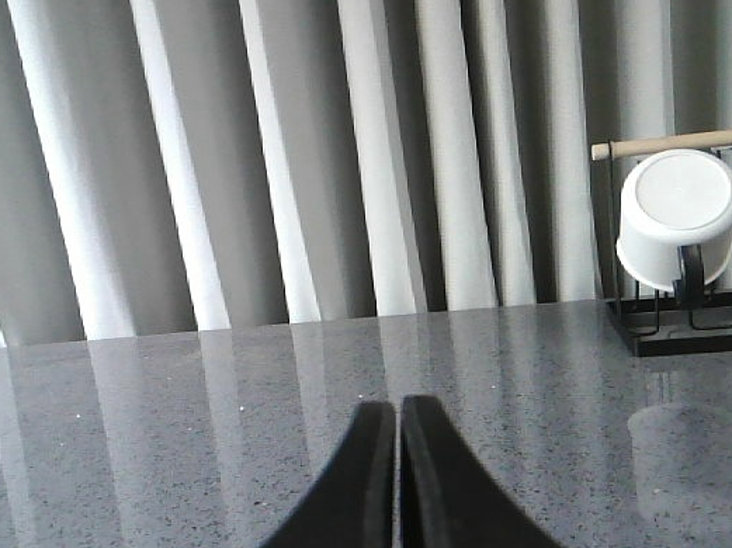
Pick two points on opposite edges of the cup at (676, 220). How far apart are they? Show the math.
Actual size ≈ 11.8 cm
Endpoints: (661, 289), (692, 151)
Size in the image = sqrt((692 - 661)^2 + (289 - 151)^2) = 141 px
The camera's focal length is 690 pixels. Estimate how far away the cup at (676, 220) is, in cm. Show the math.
Depth = focal length * actual size / size in the image = 690 * 11.8 / 141 = 57.7 cm
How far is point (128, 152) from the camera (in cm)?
83.8
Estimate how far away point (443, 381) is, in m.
0.59
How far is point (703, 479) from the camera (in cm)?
39.5
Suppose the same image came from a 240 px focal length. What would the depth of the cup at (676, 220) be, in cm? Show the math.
Depth = focal length * actual size / size in the image = 240 * 11.8 / 141 = 20.1 cm
